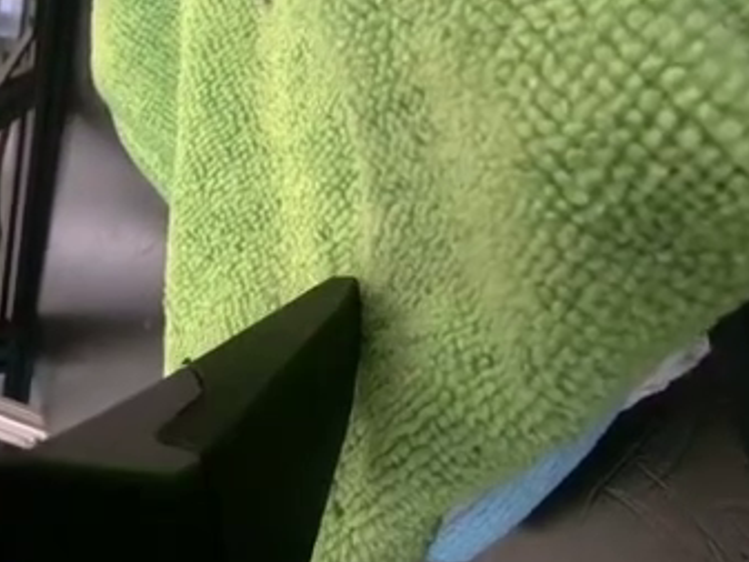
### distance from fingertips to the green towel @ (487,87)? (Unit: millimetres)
39

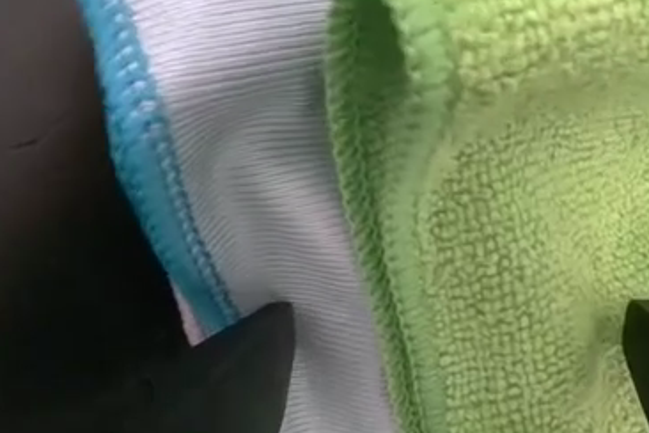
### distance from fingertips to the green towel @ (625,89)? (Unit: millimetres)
52

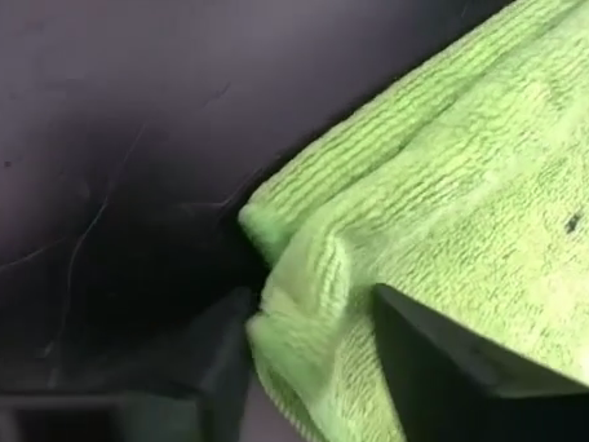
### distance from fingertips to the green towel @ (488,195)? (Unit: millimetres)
67

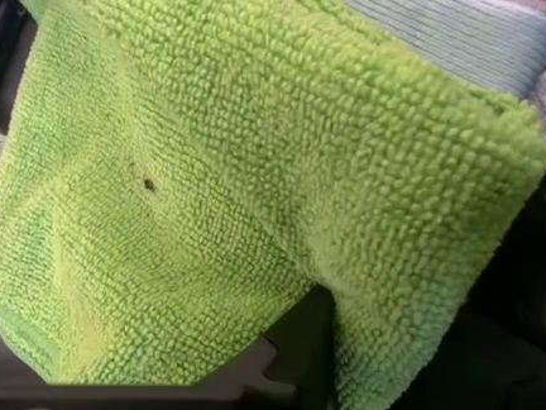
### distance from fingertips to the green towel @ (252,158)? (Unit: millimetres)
48

